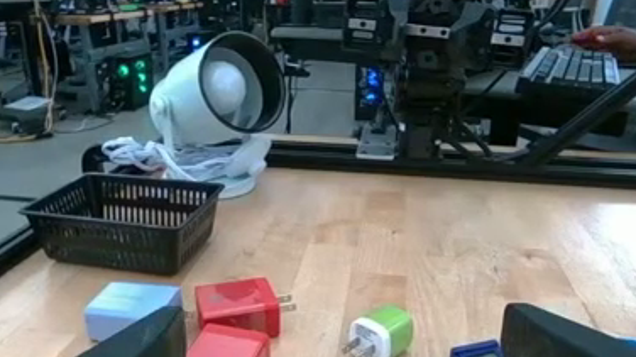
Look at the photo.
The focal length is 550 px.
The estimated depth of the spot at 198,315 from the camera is 37.9 centimeters.
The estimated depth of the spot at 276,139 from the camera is 83.6 centimeters.
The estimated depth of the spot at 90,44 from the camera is 464.6 centimeters.
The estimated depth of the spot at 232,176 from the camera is 65.2 centimeters.
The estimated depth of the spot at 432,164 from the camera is 73.2 centimeters.
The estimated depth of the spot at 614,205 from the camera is 64.7 centimeters.
